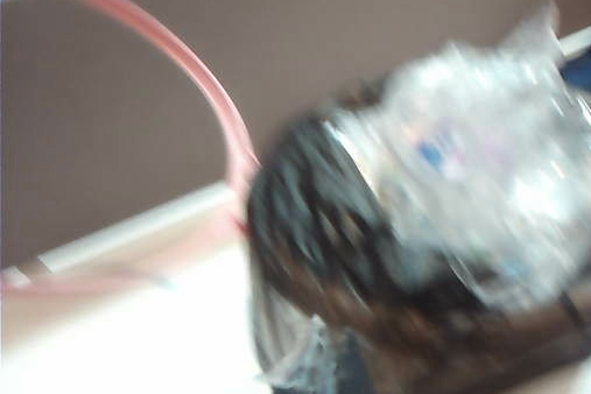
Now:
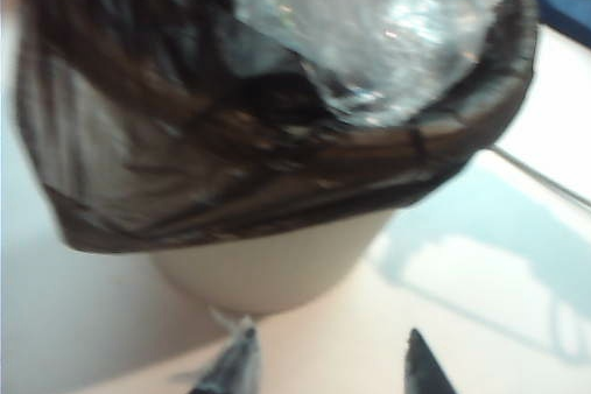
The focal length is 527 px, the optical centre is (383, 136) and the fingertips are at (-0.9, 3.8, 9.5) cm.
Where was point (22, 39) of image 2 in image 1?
[253, 288]
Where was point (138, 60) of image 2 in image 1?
[332, 291]
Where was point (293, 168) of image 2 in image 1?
[467, 361]
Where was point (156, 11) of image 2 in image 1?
[338, 249]
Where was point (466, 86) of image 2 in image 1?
out of view
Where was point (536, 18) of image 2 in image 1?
out of view
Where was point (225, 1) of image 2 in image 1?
[385, 232]
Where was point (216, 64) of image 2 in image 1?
[387, 284]
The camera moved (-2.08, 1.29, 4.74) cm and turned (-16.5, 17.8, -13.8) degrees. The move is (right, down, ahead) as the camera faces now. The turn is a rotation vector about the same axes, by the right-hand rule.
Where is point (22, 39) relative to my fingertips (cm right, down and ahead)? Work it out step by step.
Same point in image 1: (253, 288)
Lens distortion: small
Without the rotation = (253, 288) rotated by (16.5, -17.8, 13.8) degrees = (48, 83)
Shift in y = 83 - 39 = 44 px
Pixels from centre = 83 - 136 = -53 px
Depth = (focal length · move down - pixels from centre · move ahead) / shift = (527 · 1.29 - (-53) · 4.74) / 44 = (679.83 - (-251.22)) / 44 = 931.05 / 44 = 21.2 cm
Right of the camera = (x - centre x) · depth / focal length = (22 - 383) · 21.2 / 527 = -14.5 cm
Down from the camera = (y - centre y) · depth / focal length = (39 - 136) · 21.2 / 527 = -3.9 cm
From the fingertips = (right, down, depth) - fingertips = (-14.5, -3.9, 21.2) - (-0.9, 3.8, 9.5) = (-13.6, -7.7, 11.7) cm
Would closing now pinch that exact spot? no
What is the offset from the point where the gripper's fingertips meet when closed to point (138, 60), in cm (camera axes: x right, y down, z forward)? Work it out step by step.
Same point in image 1: (332, 291)
Lens distortion: small
Without the rotation = (332, 291) rotated by (16.5, -17.8, 13.8) degrees = (142, 104)
Shift in y = 104 - 60 = 44 px
Pixels from centre = 104 - 136 = -32 px
Depth = (focal length · move down - pixels from centre · move ahead) / shift = (527 · 1.29 - (-32) · 4.74) / 44 = (679.83 - (-151.68)) / 44 = 831.51 / 44 = 18.9 cm
Right of the camera = (x - centre x) · depth / focal length = (138 - 383) · 18.9 / 527 = -8.8 cm
Down from the camera = (y - centre y) · depth / focal length = (60 - 136) · 18.9 / 527 = -2.7 cm
From the fingertips = (right, down, depth) - fingertips = (-8.8, -2.7, 18.9) - (-0.9, 3.8, 9.5) = (-7.9, -6.5, 9.4) cm
Would closing now pinch that exact spot? no
